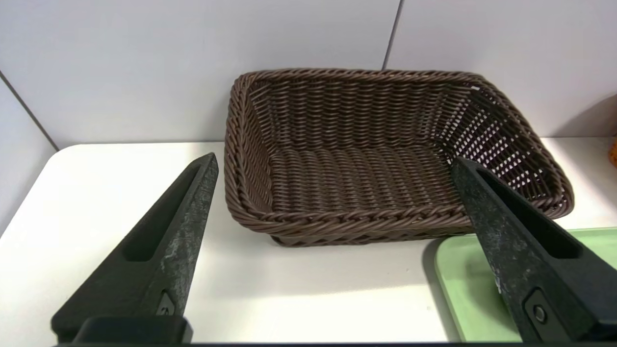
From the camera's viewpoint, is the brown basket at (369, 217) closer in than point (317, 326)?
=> Yes.
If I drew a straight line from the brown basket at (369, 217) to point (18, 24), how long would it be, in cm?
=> Approx. 36.4 cm.
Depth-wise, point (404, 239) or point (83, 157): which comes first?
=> Point (404, 239).
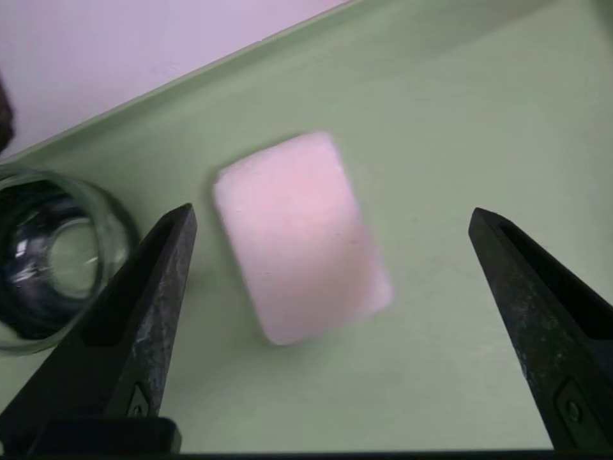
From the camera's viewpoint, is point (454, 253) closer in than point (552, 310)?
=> No.
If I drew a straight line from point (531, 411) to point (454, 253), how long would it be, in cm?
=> Approx. 8.3 cm.
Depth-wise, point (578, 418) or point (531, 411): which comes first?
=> Point (578, 418).
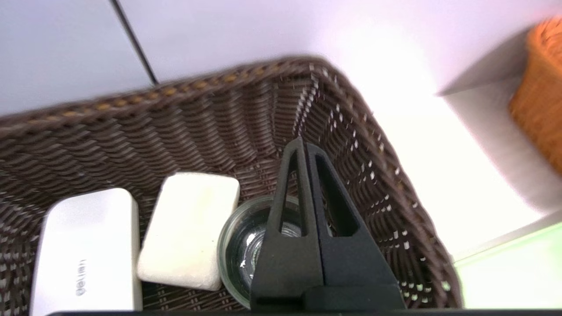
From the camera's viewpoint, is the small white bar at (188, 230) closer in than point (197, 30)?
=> No.
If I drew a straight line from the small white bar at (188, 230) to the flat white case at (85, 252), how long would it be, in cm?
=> Approx. 7.0 cm.
